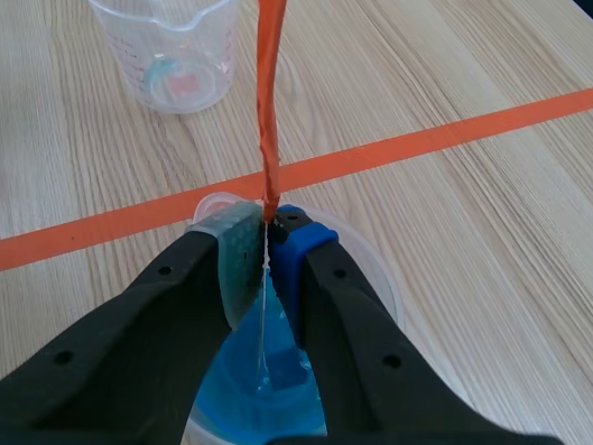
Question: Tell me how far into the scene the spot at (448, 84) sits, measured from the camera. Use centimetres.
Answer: 34.2 centimetres

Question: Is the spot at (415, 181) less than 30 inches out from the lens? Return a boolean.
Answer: true

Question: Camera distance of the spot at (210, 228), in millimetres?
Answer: 105 millimetres

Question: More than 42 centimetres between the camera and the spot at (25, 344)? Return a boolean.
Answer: false

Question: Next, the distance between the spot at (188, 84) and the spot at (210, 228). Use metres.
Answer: 0.199 metres

